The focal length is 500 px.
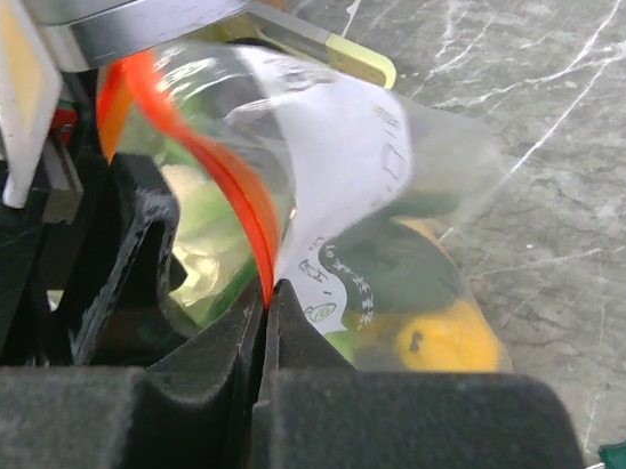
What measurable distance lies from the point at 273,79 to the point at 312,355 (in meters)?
0.09

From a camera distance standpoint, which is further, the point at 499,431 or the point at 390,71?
the point at 390,71

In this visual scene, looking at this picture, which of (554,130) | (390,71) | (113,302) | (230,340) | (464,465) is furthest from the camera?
(554,130)

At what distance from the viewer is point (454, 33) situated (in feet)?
1.43

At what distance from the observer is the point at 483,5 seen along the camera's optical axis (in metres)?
0.43

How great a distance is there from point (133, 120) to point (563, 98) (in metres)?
0.37

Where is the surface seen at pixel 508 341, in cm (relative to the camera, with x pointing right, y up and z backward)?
(14.1, -7.7, -36.4)

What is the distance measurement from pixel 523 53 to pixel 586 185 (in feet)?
0.41

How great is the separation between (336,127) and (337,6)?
366 millimetres

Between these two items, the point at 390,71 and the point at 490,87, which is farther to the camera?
the point at 490,87

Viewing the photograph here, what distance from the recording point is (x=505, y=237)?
38.2 centimetres

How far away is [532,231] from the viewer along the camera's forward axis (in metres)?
0.38

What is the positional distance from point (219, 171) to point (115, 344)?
0.183 feet

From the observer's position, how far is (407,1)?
0.46m

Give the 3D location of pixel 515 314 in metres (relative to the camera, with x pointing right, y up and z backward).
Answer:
(0.147, -0.058, -0.367)

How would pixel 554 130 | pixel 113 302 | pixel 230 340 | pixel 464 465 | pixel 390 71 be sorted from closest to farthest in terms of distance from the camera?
pixel 464 465
pixel 230 340
pixel 113 302
pixel 390 71
pixel 554 130

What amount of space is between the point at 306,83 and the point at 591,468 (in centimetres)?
32.2

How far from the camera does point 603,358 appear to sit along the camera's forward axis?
347 mm

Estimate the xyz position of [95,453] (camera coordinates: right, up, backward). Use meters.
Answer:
(-0.013, -0.013, -0.030)

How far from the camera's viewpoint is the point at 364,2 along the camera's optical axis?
0.47 m

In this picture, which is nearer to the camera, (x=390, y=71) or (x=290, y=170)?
(x=290, y=170)

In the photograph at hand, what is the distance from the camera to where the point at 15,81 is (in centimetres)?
10.3

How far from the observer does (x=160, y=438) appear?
0.04 meters
